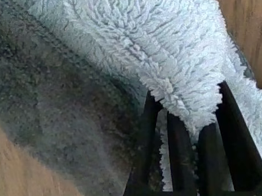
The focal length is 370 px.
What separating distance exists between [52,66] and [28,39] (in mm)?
13

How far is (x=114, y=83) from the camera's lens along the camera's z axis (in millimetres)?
139

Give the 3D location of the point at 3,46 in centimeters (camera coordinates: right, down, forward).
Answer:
(-4.9, -2.0, 14.7)

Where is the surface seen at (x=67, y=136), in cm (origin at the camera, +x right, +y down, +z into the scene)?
(-2.6, 1.6, 15.6)

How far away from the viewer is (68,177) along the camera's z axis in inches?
6.66

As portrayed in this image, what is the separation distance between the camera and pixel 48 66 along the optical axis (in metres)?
0.145

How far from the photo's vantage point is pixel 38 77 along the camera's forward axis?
0.488 feet

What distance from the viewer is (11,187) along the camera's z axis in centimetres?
17.9

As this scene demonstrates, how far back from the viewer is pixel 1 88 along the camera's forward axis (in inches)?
6.14

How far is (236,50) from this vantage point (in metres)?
0.135

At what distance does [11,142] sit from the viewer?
166 mm

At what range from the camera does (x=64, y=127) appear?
0.155 meters

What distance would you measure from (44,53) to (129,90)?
0.117 feet

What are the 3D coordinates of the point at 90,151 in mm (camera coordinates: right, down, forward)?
(-16, 23, 156)
